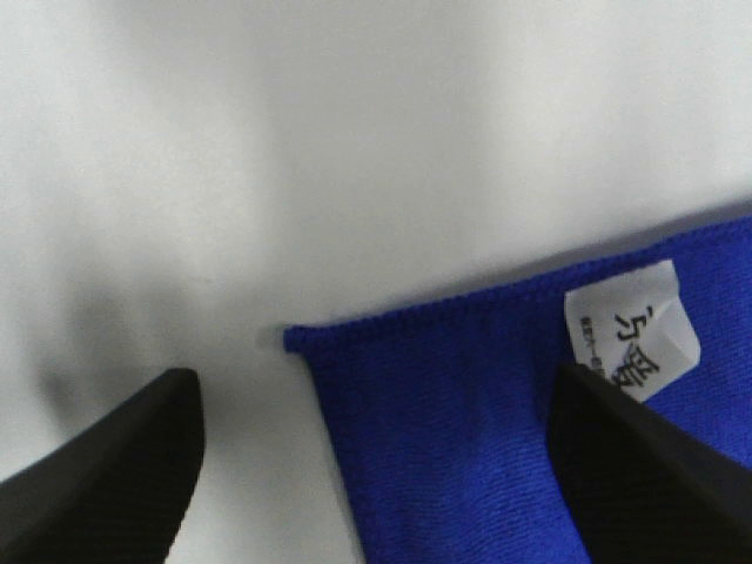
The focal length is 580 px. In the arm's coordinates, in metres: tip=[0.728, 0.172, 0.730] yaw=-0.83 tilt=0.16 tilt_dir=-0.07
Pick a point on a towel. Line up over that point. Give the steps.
Towel: at (471, 424)
Going straight down, the gripper lands at: (373, 408)
Offset right in the picture: about 0.020 m
Offset up in the picture: about -0.002 m
Picture right, in the arm's axes = (cos(yaw), sin(yaw)) = (cos(-0.83), sin(-0.83)) = (0.675, -0.738)
Picture up, in the arm's axes = (-sin(yaw), cos(yaw)) = (0.738, 0.675)
Move = offset right * picture right + offset up * picture up = 0.020 * (0.675, -0.738) + (-0.002) * (0.738, 0.675) = (0.012, -0.016) m
Target = tip + move = (0.728, 0.172) + (0.012, -0.016) = (0.740, 0.156) m
Distance to move = sqrt(0.012^2 + (-0.016)^2) = 0.02000 m
Lined up already (within 0.02 m)? 0.02000 >= 0.02, so no
